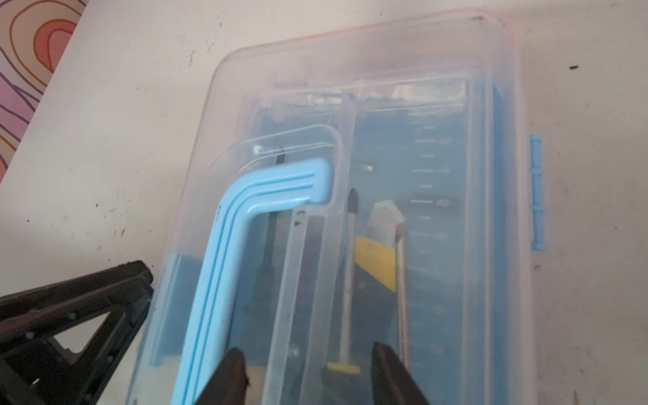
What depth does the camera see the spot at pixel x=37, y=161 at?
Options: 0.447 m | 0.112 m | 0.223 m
0.447 m
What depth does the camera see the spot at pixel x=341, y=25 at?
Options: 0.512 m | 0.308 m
0.308 m
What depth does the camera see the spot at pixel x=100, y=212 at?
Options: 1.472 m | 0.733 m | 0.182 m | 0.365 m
0.365 m
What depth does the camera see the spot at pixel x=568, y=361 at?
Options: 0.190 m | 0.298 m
0.190 m
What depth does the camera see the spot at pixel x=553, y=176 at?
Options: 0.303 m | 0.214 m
0.214 m
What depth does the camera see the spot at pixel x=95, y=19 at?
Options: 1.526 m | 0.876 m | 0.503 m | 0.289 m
0.503 m
